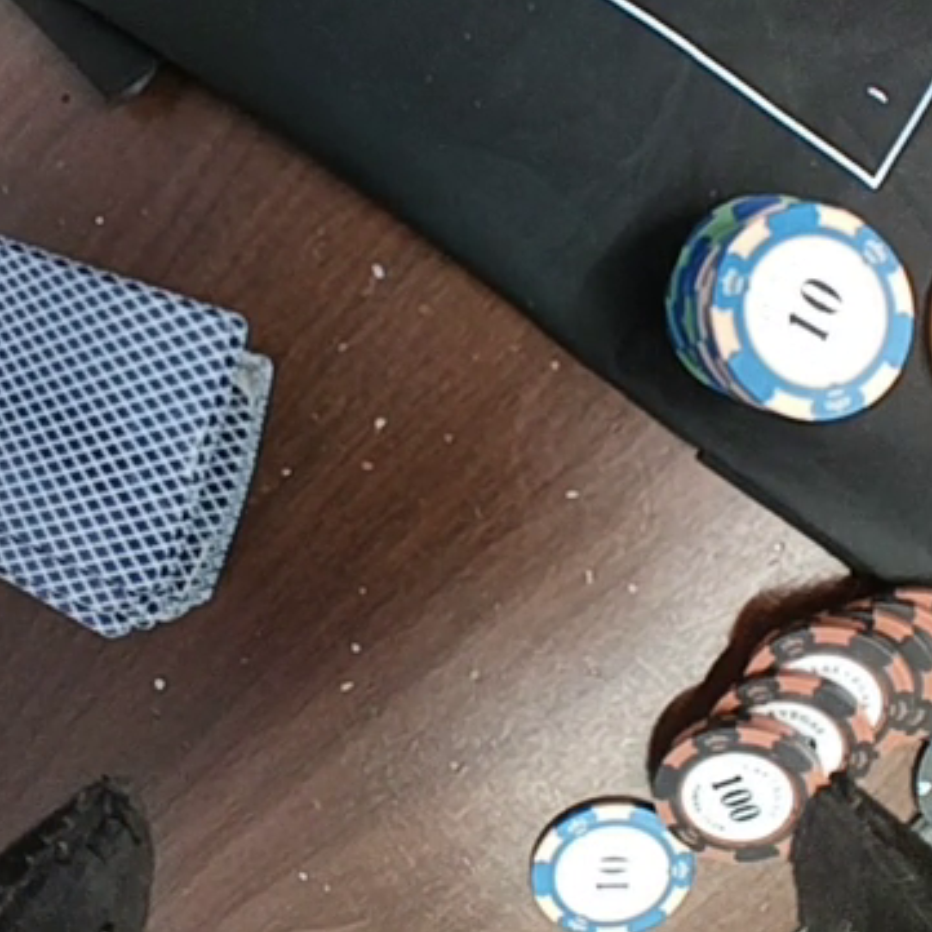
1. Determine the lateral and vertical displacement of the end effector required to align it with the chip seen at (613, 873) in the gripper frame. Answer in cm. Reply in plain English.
The in-plane displacement from the gripper axis to the chip seen at (613, 873) amounts to 3.4 centimetres to the right and 9.8 centimetres down.
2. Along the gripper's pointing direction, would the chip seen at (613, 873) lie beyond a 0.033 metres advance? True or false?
True.
